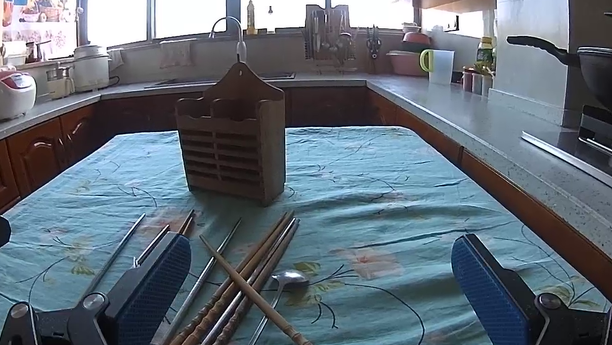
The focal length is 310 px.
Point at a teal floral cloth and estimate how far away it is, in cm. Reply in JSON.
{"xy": [382, 208], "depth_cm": 38.5}
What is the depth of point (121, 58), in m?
1.81
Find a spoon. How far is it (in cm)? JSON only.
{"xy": [287, 277], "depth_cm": 26.2}
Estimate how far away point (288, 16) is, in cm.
201.4
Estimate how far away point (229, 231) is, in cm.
34.4
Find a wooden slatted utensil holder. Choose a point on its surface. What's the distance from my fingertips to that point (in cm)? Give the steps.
Where the fingertips would meet: pixel (322, 230), depth ≈ 12.9 cm
Wooden slatted utensil holder: pixel (233, 128), depth ≈ 38.8 cm
Forward = object depth - fingertip depth = 38.8 - 12.9 = 25.9 cm
Right of the fingertips ≈ -11.1 cm
Down from the fingertips ≈ -5.6 cm
Straight-line distance = √(forward² + right² + down²) = √(25.9² + (-11.1)² + (-5.6)²) = 28.7 cm
